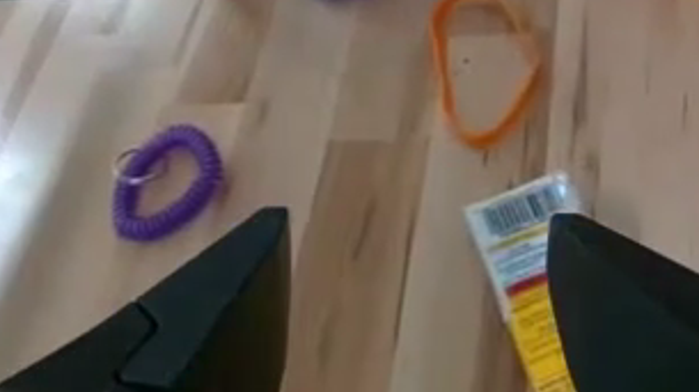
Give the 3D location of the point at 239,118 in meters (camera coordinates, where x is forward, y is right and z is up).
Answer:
(0.326, -0.048, 0.035)

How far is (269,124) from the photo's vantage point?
31.8cm

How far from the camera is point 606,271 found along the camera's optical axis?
3.42 inches

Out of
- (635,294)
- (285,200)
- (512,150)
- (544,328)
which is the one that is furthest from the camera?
(285,200)

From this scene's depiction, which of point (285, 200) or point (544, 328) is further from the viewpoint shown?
point (285, 200)

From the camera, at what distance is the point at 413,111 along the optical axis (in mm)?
295

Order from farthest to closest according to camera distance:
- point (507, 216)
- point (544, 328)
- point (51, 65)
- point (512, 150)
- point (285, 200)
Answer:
point (51, 65) → point (285, 200) → point (512, 150) → point (507, 216) → point (544, 328)

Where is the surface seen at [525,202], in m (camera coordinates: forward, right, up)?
(0.245, 0.058, -0.002)

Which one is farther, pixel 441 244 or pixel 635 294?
pixel 441 244

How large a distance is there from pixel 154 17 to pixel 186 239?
0.136 m

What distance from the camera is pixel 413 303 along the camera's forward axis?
0.259 metres

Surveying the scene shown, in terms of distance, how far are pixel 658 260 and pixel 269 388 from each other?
0.050 m

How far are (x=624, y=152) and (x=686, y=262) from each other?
4.4 centimetres

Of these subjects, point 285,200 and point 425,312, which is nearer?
point 425,312

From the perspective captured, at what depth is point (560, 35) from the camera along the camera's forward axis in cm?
28.6

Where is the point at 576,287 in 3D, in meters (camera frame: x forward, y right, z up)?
(0.097, 0.029, -0.012)

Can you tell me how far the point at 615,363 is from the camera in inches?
3.43

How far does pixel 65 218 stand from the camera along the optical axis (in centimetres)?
33.6

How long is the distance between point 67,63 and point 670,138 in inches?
11.62

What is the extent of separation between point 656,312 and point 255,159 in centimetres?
24.7

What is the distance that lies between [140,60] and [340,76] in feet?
0.372

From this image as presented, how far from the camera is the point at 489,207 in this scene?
24.8 cm

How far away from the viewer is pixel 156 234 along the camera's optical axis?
1.015 ft
